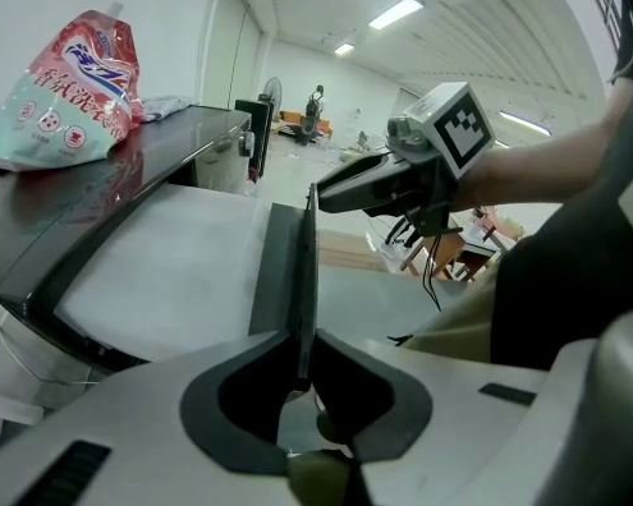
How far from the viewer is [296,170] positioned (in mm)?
3182

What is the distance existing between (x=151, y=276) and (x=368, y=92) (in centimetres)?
587.6

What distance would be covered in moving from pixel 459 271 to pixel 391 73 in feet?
16.337

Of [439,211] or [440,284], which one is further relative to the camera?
[440,284]

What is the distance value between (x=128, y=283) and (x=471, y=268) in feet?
8.320

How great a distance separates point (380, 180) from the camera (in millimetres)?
173

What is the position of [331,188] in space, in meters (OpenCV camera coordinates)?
(0.017, -0.069, 0.198)

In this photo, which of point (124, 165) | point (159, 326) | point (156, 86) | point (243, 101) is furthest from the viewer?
point (243, 101)

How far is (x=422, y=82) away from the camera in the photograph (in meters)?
3.485

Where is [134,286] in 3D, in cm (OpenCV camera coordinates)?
(-12.7, 2.7, 10.2)

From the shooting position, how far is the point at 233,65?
206.8cm

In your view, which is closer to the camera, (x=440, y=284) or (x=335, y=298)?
(x=335, y=298)

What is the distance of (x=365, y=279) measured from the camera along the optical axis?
1345 mm

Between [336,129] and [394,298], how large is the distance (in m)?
4.820

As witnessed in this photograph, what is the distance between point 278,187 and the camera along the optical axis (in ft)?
8.572

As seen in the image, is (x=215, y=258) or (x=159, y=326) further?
(x=215, y=258)

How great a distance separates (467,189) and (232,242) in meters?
0.230

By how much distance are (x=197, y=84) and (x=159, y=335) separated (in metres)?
2.136

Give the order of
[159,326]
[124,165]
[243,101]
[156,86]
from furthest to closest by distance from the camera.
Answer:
1. [243,101]
2. [156,86]
3. [124,165]
4. [159,326]

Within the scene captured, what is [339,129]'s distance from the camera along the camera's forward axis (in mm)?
4536

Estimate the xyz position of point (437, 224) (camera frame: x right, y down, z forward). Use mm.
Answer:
(140, -31, 204)

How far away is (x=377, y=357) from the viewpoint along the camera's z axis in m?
0.081

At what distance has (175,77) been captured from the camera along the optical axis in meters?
0.849
